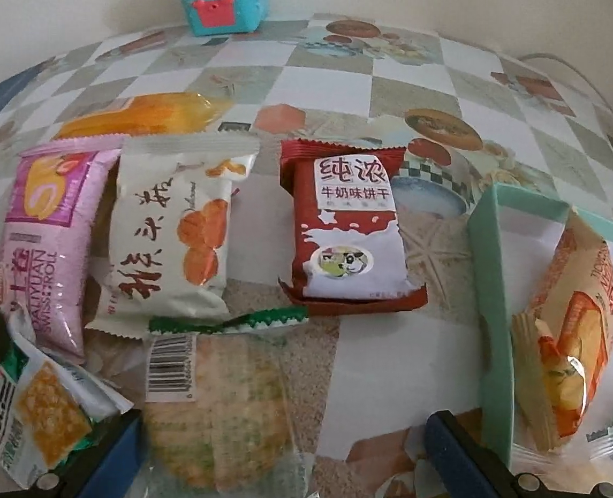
the depth at the spot at pixel [169, 260]?
111mm.

Quick check: how far is the spot at pixel [407, 136] from the spot at pixel [290, 147]?
85mm.

How much distance separates the camera from the spot at pixel [134, 178]?
124mm.

Give the depth of the spot at pixel [362, 233] relative to the camera.
117mm.

Give the depth of the spot at pixel [407, 136] relative to the camera.
185mm.

For my depth test, please say which of the spot at pixel [290, 147] and the spot at pixel [254, 342] is the farther object.
The spot at pixel [290, 147].

